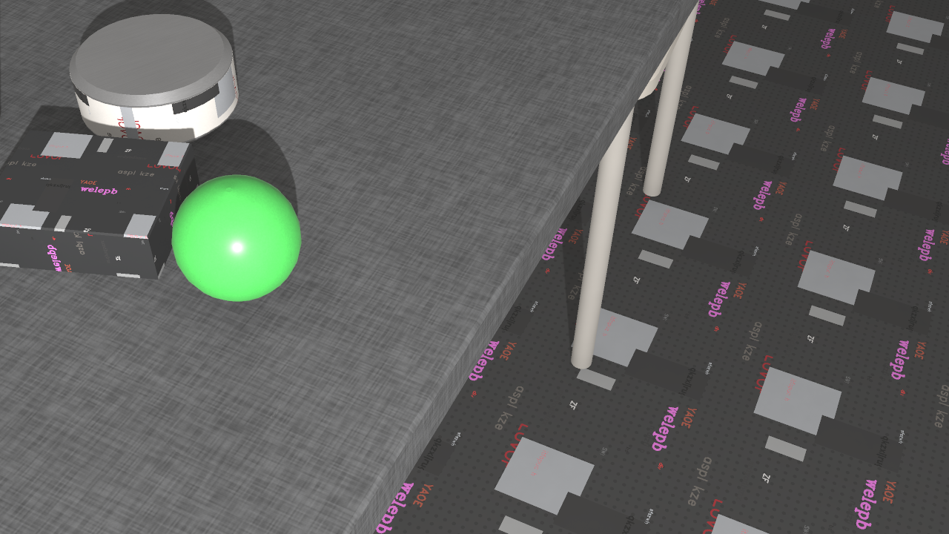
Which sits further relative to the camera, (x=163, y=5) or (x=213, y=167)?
(x=163, y=5)

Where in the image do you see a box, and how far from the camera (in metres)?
[93,203], 0.493 metres

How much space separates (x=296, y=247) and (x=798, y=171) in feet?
4.597

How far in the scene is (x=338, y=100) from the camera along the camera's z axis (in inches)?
23.71

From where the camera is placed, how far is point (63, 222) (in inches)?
19.04

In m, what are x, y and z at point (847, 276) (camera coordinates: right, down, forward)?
(0.545, 0.014, 1.560)

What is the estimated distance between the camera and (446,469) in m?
1.299

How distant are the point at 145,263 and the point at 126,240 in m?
0.015

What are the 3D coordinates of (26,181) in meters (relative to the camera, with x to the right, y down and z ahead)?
(-0.211, -0.040, 0.503)

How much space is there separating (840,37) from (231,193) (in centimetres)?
180.0

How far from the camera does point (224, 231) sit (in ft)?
1.477

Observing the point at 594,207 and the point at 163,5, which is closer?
the point at 163,5

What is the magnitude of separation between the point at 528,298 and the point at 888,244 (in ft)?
1.853

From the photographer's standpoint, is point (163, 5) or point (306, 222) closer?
point (306, 222)

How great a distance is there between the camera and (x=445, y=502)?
1.266 meters

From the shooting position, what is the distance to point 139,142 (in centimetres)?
52.6

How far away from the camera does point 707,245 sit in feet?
5.240

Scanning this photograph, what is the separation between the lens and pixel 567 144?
58.0cm
